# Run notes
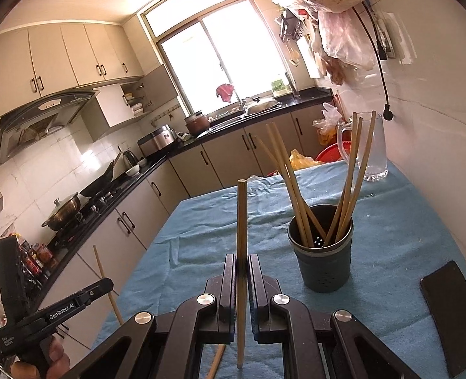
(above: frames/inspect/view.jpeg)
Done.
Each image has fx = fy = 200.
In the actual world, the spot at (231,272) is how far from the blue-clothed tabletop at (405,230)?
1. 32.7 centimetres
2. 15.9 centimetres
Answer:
1
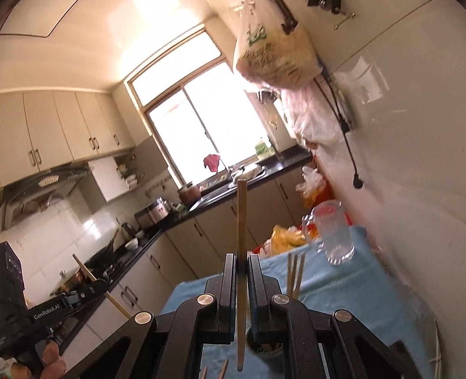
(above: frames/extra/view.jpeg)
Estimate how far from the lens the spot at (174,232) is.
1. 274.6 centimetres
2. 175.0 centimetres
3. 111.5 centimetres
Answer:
2
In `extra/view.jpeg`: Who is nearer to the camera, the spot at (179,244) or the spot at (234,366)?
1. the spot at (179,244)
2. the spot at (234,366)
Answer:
2
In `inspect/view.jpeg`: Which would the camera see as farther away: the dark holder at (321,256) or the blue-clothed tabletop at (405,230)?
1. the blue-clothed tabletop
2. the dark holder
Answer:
1
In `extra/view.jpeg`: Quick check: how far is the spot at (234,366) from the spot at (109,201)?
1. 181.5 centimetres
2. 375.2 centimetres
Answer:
1
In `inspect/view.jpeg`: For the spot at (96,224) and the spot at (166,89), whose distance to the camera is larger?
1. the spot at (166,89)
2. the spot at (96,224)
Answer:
1
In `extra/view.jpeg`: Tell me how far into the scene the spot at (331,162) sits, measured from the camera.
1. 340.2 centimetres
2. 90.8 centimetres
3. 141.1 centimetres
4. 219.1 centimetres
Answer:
2
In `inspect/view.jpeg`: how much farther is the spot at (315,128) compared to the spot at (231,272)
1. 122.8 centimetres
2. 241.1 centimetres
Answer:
1
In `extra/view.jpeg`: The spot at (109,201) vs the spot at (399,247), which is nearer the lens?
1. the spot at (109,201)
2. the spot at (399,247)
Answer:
2
